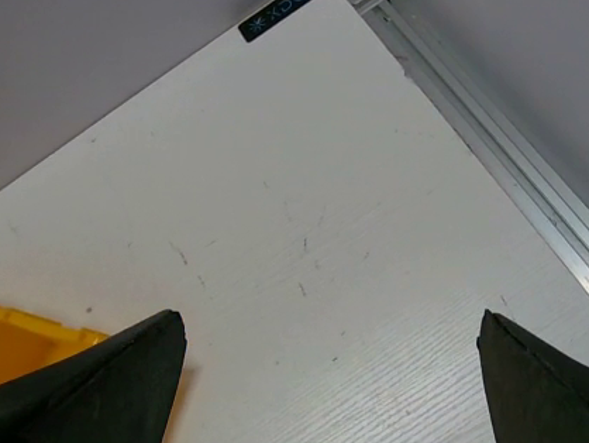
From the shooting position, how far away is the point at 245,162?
560mm

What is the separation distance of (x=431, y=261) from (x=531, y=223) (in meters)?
0.084

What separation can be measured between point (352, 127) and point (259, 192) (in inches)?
4.24

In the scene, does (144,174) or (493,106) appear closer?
(493,106)

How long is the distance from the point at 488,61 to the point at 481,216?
15.0 cm

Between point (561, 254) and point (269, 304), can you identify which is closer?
point (561, 254)

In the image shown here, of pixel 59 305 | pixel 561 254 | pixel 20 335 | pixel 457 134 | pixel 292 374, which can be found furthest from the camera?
pixel 59 305

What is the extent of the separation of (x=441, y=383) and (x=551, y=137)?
22.7 centimetres

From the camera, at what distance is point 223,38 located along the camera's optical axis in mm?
644

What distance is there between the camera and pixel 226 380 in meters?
0.473

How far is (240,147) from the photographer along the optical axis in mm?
571

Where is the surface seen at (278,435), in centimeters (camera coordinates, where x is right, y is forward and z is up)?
(-1.3, 43.4, -17.1)

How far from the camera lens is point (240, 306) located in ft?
1.629

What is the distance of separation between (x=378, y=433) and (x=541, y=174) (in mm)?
257

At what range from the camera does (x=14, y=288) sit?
617 millimetres

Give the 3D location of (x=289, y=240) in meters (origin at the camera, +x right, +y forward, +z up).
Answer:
(-0.004, 0.504, -0.018)

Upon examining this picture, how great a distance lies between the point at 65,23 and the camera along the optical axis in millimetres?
577

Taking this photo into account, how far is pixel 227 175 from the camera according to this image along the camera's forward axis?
0.563 metres

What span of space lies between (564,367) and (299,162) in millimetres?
447

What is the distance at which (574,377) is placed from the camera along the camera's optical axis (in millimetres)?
91

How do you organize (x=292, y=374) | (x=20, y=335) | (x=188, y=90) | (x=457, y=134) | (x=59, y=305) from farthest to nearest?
(x=188, y=90) → (x=59, y=305) → (x=20, y=335) → (x=457, y=134) → (x=292, y=374)

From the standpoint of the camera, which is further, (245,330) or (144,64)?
(144,64)

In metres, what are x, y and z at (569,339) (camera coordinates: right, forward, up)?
(0.197, 0.372, -0.084)
